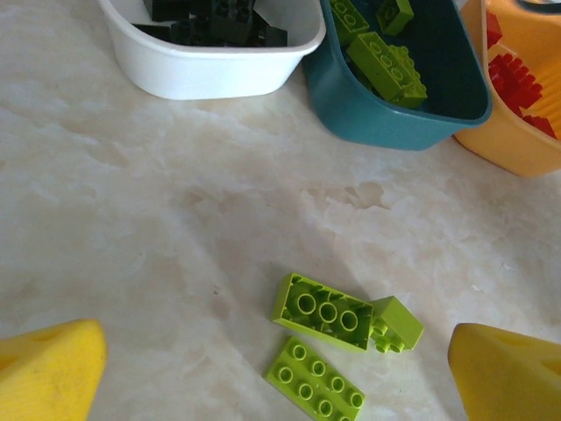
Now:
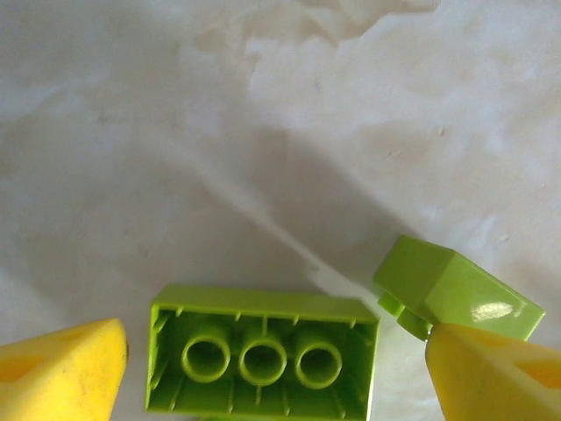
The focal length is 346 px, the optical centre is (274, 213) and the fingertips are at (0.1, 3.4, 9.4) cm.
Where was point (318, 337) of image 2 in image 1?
[349, 308]
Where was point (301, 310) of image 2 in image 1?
[346, 294]
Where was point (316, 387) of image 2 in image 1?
[347, 330]
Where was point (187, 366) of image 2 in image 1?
[298, 305]
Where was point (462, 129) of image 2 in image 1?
[399, 254]
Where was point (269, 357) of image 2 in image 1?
[330, 312]
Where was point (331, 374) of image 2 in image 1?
[353, 326]
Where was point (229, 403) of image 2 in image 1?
[313, 326]
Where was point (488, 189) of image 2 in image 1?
[408, 281]
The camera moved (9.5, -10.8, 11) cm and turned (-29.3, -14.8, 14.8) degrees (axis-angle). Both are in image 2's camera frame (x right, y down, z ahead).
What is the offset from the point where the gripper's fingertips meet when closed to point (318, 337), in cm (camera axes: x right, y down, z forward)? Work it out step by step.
In image 1: (349, 308)
Lens distortion: small
With the camera's turn undone = (349, 308) rotated by (29.3, 14.8, -14.8) degrees = (453, 90)
Parallax in y = 90 - 337 = -247 px
Pixels from centre = 90 - 213 = -123 px
Depth = (focal length × move down - pixels from centre × move ahead) / parallax = (346 × (-10.8) - (-123) × 11) / (-247) = (-3736.8 - (-1353)) / (-247) = -2383.8 / (-247) = 9.7 cm
Right of the camera = (x - centre x) × depth / focal length = (318 - 274) × 9.7 / 346 = 1.2 cm
Down from the camera = (y - centre y) × depth / focal length = (337 - 213) × 9.7 / 346 = 3.5 cm
From the fingertips = (right, down, depth) - fingertips = (1.2, 3.5, 9.7) - (0.1, 3.4, 9.4) = (1.1, 0.1, 0.3) cm
Between the fingers? yes
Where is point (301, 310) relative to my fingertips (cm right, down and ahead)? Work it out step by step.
In image 1: (346, 294)
Lens distortion: small
With the camera's turn undone = (346, 294) rotated by (29.3, 14.8, -14.8) degrees = (448, 75)
Parallax in y = 75 - 310 = -235 px
Pixels from centre = 75 - 213 = -138 px
Depth = (focal length × move down - pixels from centre × move ahead) / parallax = (346 × (-10.8) - (-138) × 11) / (-235) = (-3736.8 - (-1518)) / (-235) = -2218.8 / (-235) = 9.4 cm
Right of the camera = (x - centre x) × depth / focal length = (301 - 274) × 9.4 / 346 = 0.7 cm
Down from the camera = (y - centre y) × depth / focal length = (310 - 213) × 9.4 / 346 = 2.6 cm
From the fingertips = (right, down, depth) - fingertips = (0.7, 2.6, 9.4) - (0.1, 3.4, 9.4) = (0.6, -0.8, 0.0) cm
Between the fingers? yes
